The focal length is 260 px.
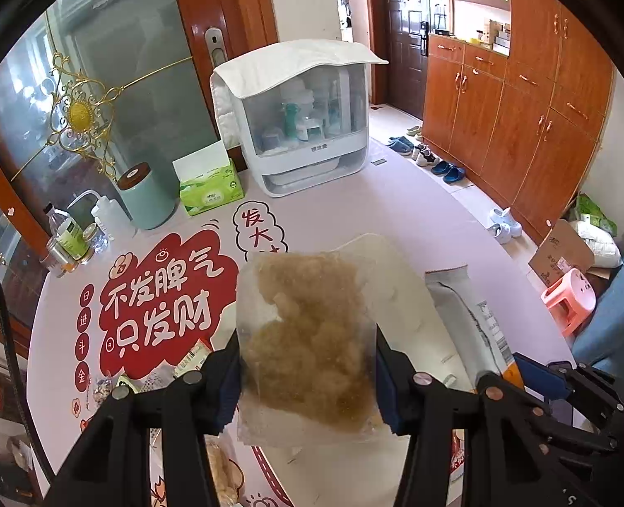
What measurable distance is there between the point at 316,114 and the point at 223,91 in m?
0.192

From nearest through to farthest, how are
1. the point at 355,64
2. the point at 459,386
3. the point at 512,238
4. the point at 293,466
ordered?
the point at 293,466 → the point at 459,386 → the point at 355,64 → the point at 512,238

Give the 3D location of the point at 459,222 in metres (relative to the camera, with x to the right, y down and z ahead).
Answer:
(0.291, -0.063, 0.439)

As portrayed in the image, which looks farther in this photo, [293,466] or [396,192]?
[396,192]

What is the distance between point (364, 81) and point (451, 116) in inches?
65.01

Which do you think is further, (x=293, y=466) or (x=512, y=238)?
(x=512, y=238)

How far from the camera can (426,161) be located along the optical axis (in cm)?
176.3

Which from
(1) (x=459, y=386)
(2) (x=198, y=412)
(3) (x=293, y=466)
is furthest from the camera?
(1) (x=459, y=386)

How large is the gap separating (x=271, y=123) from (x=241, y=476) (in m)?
0.536

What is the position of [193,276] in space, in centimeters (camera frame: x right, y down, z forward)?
(-21.0, 3.9, 41.6)

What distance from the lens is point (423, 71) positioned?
6.398 ft

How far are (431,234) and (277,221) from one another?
28.8cm

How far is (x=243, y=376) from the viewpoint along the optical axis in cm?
8.5

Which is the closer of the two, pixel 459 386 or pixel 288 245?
pixel 459 386

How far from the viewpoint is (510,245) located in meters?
1.261

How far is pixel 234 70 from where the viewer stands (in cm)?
30.9

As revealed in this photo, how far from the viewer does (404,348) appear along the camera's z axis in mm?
307

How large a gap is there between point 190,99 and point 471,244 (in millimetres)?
663

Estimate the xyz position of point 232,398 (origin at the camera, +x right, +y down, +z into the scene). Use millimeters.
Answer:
(-27, 50, 75)

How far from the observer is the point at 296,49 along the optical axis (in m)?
0.327

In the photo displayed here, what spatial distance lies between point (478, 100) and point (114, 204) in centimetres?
198.9

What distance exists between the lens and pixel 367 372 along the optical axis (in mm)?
90

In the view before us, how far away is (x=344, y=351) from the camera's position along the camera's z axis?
0.299ft
